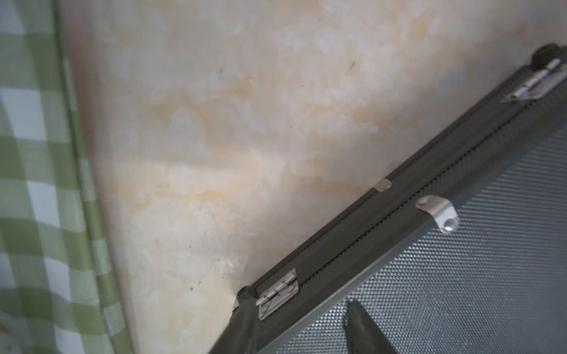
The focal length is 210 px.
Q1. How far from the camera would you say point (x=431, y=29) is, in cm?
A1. 14.0 cm.

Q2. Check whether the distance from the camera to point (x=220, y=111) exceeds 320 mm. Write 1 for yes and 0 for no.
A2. 0

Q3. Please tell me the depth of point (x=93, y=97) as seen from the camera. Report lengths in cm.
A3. 13.1 cm.

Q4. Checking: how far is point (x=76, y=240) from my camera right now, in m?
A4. 0.127 m.

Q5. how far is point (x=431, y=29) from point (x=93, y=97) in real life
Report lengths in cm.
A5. 21.9 cm.

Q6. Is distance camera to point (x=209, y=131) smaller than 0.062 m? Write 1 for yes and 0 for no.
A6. 0

